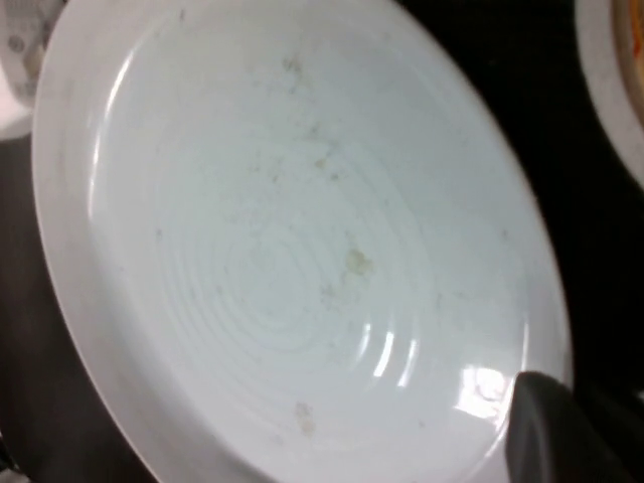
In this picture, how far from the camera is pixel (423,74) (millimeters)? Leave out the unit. 125
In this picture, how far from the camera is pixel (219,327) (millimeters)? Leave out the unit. 199
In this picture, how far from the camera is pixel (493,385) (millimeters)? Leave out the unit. 139
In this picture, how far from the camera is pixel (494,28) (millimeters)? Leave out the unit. 115
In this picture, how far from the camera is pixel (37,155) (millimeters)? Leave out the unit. 206
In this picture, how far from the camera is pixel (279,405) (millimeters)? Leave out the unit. 193
